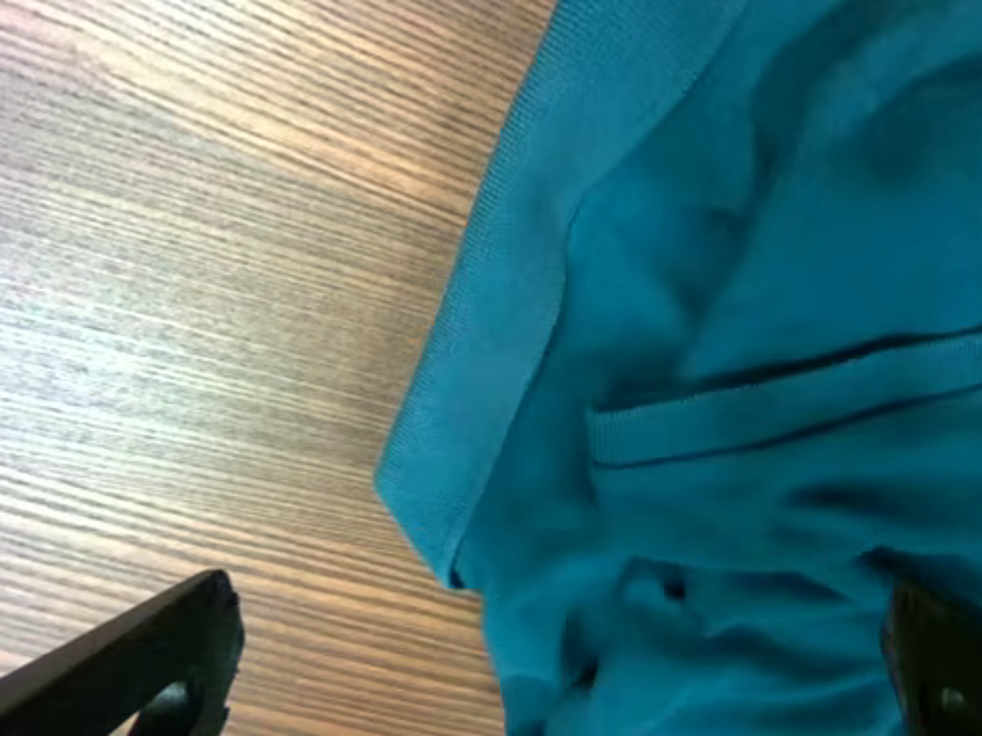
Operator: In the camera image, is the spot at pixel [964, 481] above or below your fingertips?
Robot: Above
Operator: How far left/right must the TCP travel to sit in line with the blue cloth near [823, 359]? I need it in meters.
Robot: 0.078 m to the right
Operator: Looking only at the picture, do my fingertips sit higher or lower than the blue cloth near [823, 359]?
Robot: Lower
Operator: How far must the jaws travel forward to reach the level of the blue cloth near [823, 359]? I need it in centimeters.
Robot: About 11.2 cm
